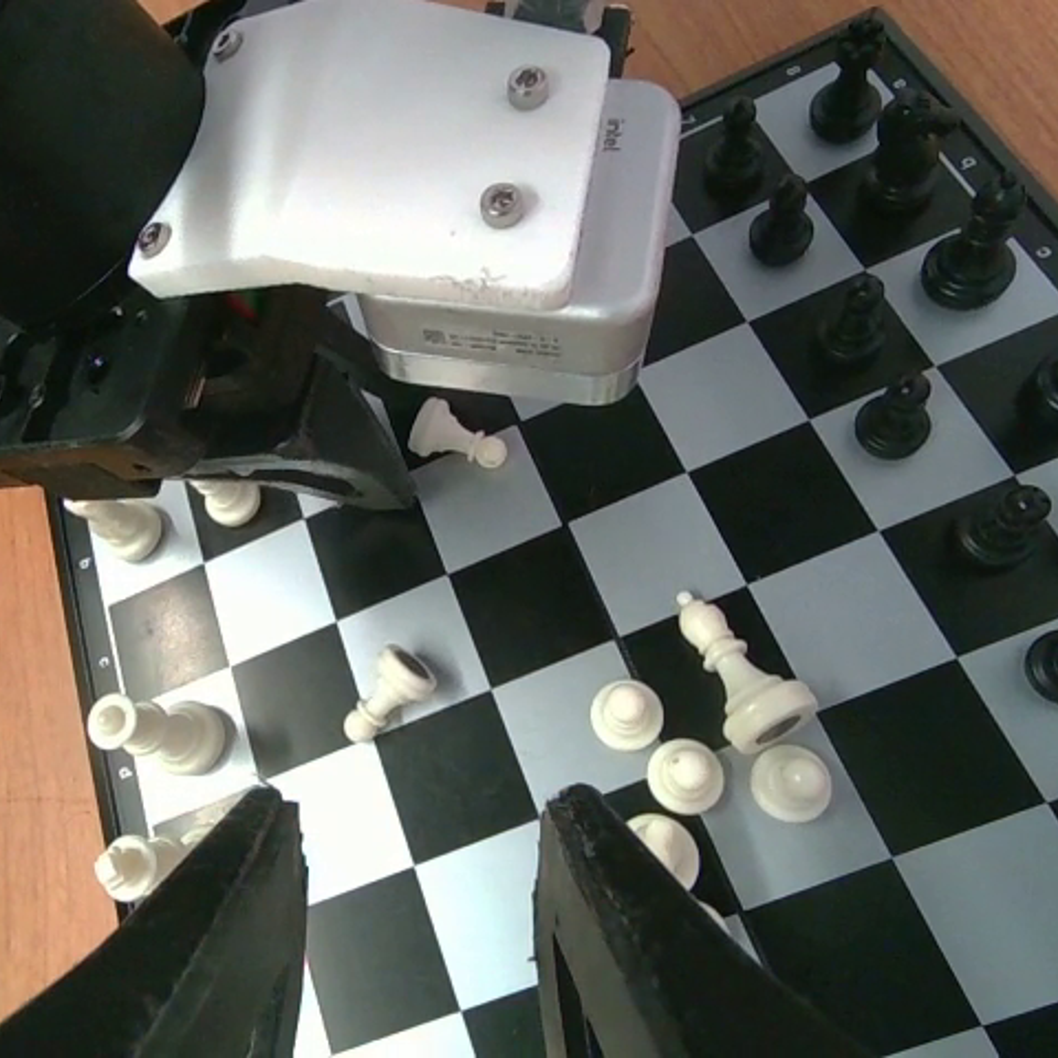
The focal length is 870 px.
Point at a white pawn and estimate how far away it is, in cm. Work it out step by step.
Pixel: (404, 682)
Endpoints: (347, 731), (417, 661)
Size in the image = √((417 - 347)² + (731 - 661)²) = 99 px
Real size ≈ 2.4 cm
Distance = focal length · real size / size in the image = 870 · 2.4 / 99 = 21.1 cm
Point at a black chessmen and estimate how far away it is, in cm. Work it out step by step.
Pixel: (968, 270)
Endpoints: (940, 304), (1025, 199)
Size in the image = √((1025 - 940)² + (304 - 199)²) = 135 px
Real size ≈ 2.9 cm
Distance = focal length · real size / size in the image = 870 · 2.9 / 135 = 18.7 cm
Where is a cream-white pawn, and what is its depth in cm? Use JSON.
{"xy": [126, 523], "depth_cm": 23.8}
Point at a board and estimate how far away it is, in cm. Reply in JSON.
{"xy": [940, 913], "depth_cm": 16.9}
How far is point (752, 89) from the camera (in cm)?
24.7
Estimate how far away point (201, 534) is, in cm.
24.6
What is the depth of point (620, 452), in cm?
22.0
